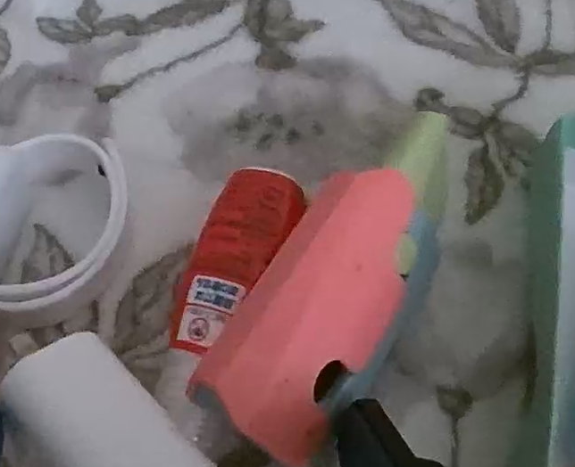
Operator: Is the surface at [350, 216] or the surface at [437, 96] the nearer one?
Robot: surface at [350, 216]
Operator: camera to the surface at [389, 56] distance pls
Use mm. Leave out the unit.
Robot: 187
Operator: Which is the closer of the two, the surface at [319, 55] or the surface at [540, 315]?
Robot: surface at [540, 315]
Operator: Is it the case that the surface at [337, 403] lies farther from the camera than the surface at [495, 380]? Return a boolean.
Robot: False
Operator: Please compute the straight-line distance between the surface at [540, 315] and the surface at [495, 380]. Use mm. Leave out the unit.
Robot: 22
